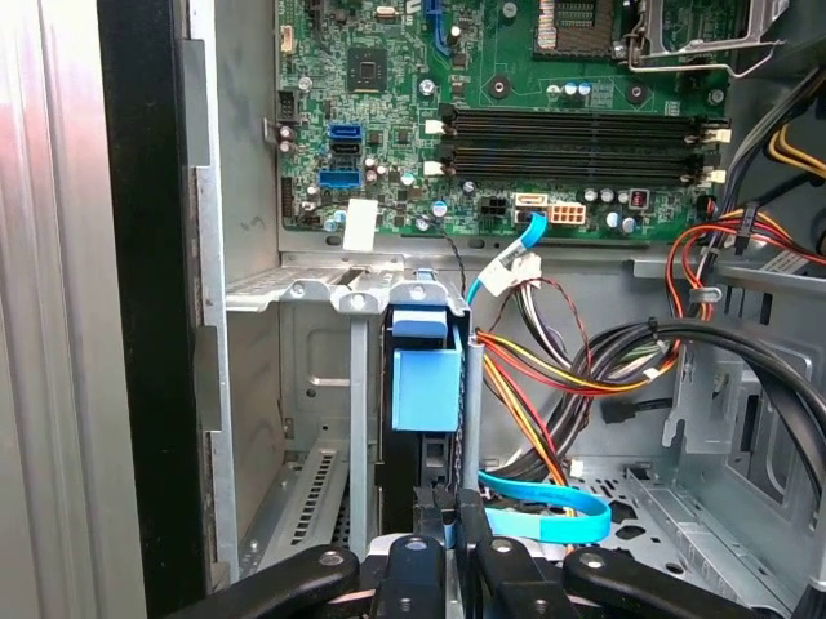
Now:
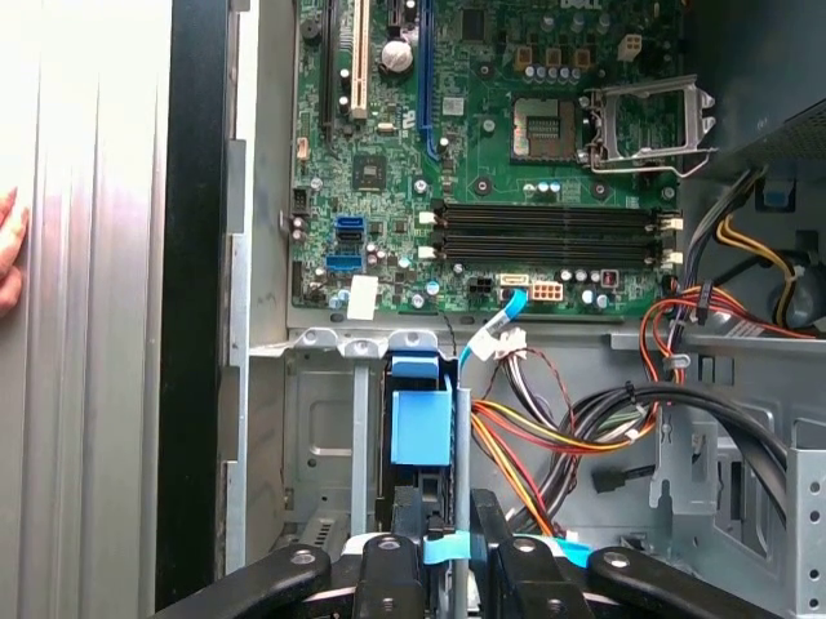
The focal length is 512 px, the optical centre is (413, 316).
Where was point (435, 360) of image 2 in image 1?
[443, 315]
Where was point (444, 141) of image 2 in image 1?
[456, 30]
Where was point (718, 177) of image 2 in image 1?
[778, 76]
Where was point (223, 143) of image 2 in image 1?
[174, 45]
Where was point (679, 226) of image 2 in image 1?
[726, 138]
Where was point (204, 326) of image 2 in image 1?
[169, 282]
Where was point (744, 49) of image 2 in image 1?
out of view
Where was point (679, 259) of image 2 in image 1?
[721, 178]
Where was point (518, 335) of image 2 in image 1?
[532, 262]
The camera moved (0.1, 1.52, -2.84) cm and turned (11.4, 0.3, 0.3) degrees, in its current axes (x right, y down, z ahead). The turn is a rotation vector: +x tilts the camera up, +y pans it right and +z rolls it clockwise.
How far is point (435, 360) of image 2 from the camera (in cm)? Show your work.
In image 1: (443, 315)
Lens distortion: small
With the camera's turn undone = (443, 315) rotated by (-11.4, -0.3, -0.3) degrees = (441, 418)
Shift in y = 418 − 360 = 58 px
Pixels from centre = 418 − 316 = 102 px
Depth = (focal length × move down − pixels from centre × move ahead) ÷ shift = (512 × 1.52 − 102 × (-2.84)) ÷ 58 = (778.24 − (-289.68)) ÷ 58 = 1067.92 ÷ 58 = 18.4 cm
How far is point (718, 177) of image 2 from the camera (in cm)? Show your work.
In image 1: (778, 76)
Lens distortion: small
With the camera's turn undone = (778, 76) rotated by (-11.4, -0.3, -0.3) degrees = (748, 190)
Shift in x = 748 − 718 = 30 px
Pixels from centre = 748 − 413 = 335 px
Depth = (focal length × move right − pixels from centre × move ahead) ÷ shift = (512 × 0.1 − 335 × (-2.84)) ÷ 30 = (51.2 − (-951.4)) ÷ 30 = 1002.6 ÷ 30 = 33.4 cm
